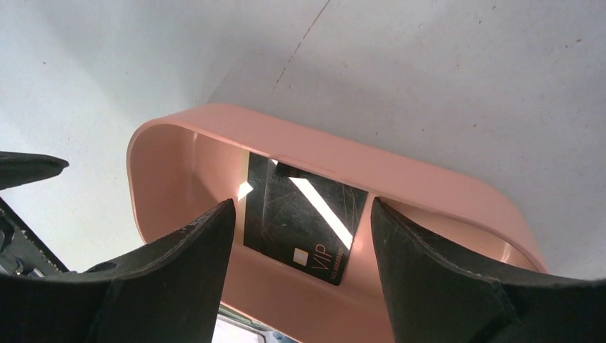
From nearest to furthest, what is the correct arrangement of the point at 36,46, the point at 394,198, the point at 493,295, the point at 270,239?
the point at 493,295
the point at 394,198
the point at 270,239
the point at 36,46

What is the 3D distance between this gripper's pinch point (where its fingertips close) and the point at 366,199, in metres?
0.03

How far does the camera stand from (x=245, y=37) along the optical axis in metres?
0.15

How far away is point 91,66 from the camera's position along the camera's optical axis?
0.642ft

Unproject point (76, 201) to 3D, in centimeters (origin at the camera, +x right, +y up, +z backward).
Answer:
(-20.4, -2.7, -27.1)

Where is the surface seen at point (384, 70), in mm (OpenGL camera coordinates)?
(33, 43, -129)

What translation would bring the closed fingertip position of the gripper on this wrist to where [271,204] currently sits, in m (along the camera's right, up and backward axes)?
(-0.018, -0.002, -0.027)

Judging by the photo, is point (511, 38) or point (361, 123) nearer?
point (511, 38)

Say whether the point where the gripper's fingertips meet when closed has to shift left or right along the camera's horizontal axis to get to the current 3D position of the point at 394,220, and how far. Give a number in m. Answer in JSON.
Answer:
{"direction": "right", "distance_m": 0.034}

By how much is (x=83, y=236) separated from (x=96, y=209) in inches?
2.14

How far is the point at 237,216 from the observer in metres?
0.19

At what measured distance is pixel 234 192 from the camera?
186 millimetres

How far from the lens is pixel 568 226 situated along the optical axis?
0.13 metres

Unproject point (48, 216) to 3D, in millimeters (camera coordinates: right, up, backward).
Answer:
(-256, -44, -303)

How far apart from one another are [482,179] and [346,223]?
0.07 metres

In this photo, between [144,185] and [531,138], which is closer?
[531,138]

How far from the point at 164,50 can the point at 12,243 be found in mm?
360

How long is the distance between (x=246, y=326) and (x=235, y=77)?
0.601 feet

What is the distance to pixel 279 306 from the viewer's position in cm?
17.1

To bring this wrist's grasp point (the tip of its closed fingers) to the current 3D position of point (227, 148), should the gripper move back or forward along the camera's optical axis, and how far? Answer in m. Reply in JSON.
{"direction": "forward", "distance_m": 0.024}

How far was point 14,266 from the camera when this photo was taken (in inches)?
14.86

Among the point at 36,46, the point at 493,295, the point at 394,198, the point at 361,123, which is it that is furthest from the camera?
the point at 36,46

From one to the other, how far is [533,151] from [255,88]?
12.5 centimetres

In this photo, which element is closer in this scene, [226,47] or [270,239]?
[226,47]

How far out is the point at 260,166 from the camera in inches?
6.62

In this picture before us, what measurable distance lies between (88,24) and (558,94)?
241 millimetres

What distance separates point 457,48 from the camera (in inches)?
4.58
